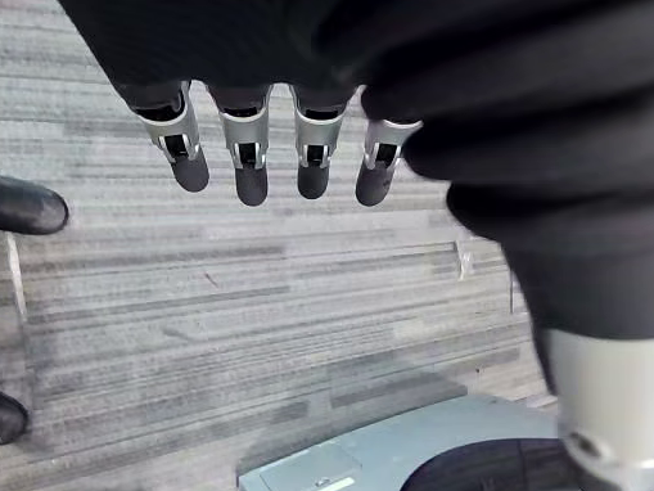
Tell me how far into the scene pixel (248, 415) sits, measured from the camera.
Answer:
26.2 inches.
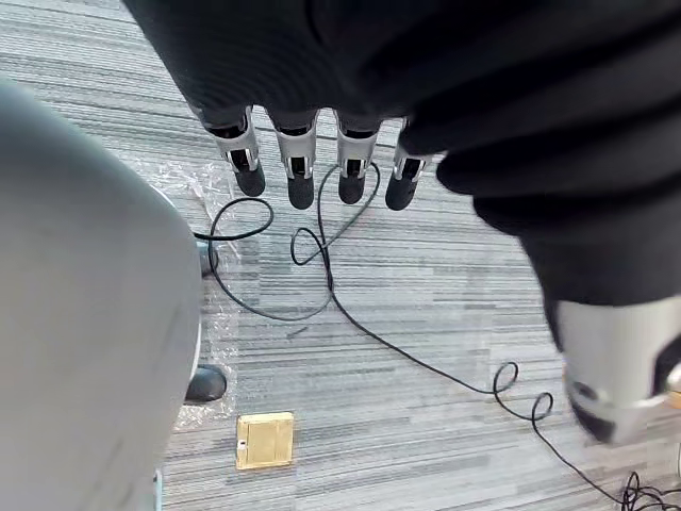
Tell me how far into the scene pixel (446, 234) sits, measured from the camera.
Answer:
29.8 inches.
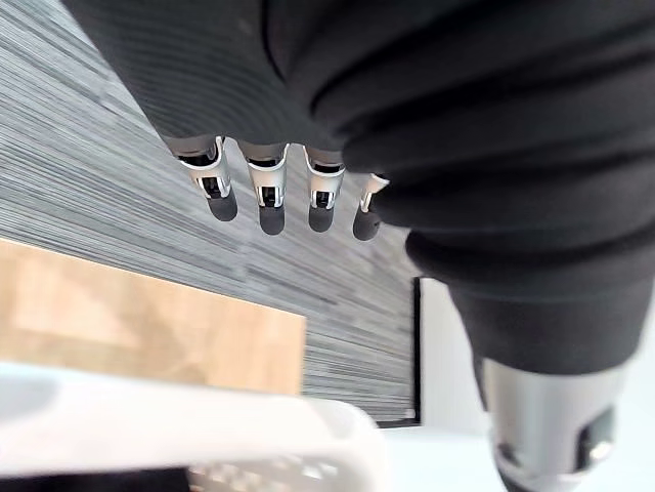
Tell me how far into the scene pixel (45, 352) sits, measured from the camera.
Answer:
5.5 inches.
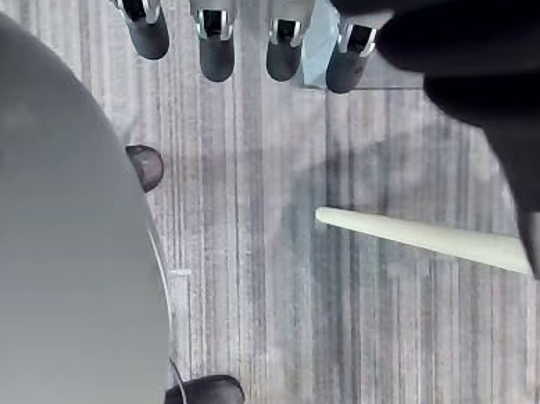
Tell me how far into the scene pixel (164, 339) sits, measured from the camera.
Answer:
6.1 inches.
